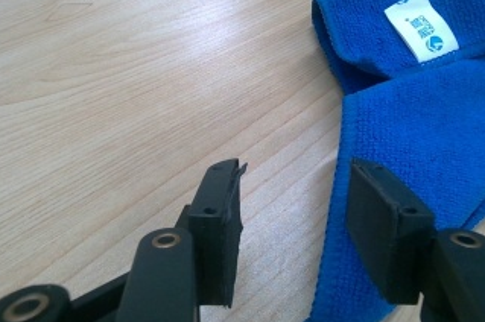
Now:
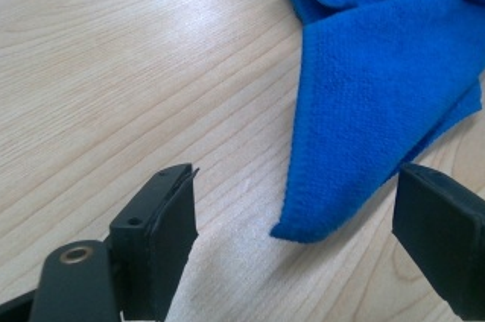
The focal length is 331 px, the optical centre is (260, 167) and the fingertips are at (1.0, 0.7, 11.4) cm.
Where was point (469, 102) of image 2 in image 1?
out of view
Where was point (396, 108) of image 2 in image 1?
[437, 194]
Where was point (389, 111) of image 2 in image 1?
[431, 198]
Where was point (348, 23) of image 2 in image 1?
[390, 97]
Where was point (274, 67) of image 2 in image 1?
[310, 128]
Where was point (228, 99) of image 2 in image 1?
[263, 163]
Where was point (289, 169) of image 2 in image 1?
[323, 249]
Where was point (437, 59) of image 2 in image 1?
[481, 134]
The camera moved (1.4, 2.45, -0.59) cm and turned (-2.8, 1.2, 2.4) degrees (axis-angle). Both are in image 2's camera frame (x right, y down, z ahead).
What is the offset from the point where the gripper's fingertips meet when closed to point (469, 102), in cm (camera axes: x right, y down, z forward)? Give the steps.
Same point in image 1: out of view, so can't triangulate
Depth ≈ 16.0 cm
Right of the camera = (x − centre x) × depth / focal length = (469 − 260) × 16.0 / 331 = 10.1 cm
Down from the camera = (y − centre y) × depth / focal length = (102 − 167) × 16.0 / 331 = -3.1 cm
From the fingertips = (right, down, depth) − fingertips = (10.1, -3.1, 16.0) − (1.0, 0.7, 11.4) = (9.1, -3.8, 4.6) cm
Between the fingers? no
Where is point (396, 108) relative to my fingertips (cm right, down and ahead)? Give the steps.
Same point in image 1: (437, 194)
Lens distortion: small
Corrected for the turn = (437, 194) rotated by (2.8, -1.2, -2.4) degrees = (428, 170)
Parallax in y = 170 − 108 = 62 px
Pixels from centre = 170 − 167 = 3 px
Depth = (focal length × move down − pixels from centre × move ahead) / parallax = (331 × 2.45 − 3 × (-0.59)) / 62 = (810.95 − (-1.77)) / 62 = 812.72 / 62 = 13.1 cm
Right of the camera = (x − centre x) × depth / focal length = (396 − 260) × 13.1 / 331 = 5.4 cm
Down from the camera = (y − centre y) × depth / focal length = (108 − 167) × 13.1 / 331 = -2.3 cm
From the fingertips = (right, down, depth) − fingertips = (5.4, -2.3, 13.1) − (1.0, 0.7, 11.4) = (4.4, -3.0, 1.7) cm
Between the fingers? no
